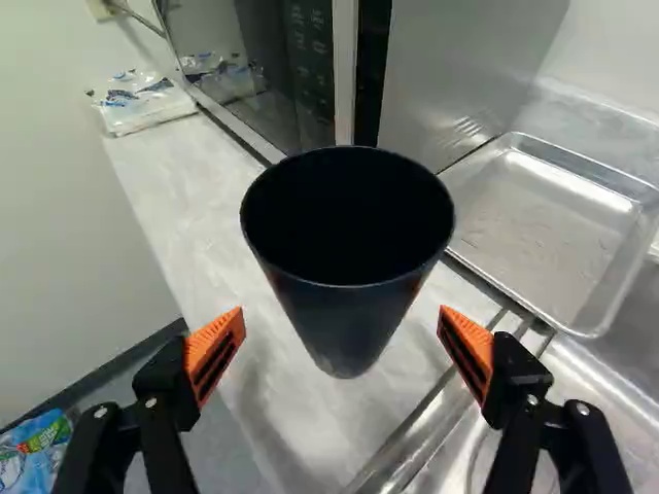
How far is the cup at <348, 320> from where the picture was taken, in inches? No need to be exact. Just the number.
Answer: 4
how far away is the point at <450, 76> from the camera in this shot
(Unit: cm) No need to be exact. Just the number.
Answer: 22
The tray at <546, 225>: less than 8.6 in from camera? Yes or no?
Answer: No.
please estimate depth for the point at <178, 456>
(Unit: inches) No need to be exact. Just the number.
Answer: 3
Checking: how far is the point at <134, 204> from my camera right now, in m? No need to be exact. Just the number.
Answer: 0.37
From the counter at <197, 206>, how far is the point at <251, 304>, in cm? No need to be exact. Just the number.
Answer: 19
